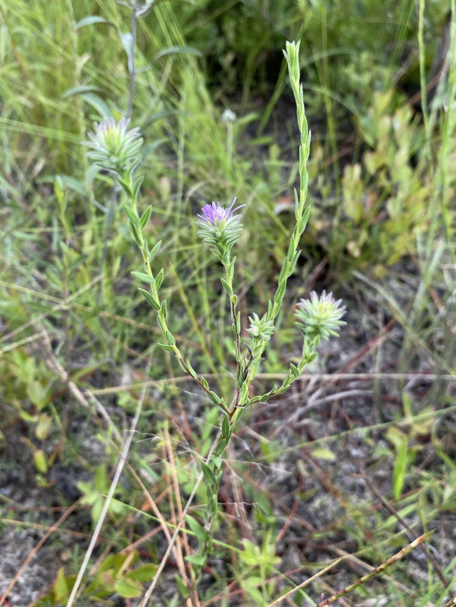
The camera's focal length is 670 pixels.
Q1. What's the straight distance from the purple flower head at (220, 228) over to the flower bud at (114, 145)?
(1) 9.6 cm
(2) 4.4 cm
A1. 2

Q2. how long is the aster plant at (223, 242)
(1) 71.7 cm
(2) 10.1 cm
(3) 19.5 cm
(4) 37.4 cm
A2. 3

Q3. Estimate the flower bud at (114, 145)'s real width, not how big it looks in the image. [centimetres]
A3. 1.8 cm

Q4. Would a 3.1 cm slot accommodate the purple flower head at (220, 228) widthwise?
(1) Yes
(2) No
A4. 1

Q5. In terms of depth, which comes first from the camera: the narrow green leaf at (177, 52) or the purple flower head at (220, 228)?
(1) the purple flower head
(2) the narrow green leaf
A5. 1

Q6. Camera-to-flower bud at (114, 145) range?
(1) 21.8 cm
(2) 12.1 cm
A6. 1

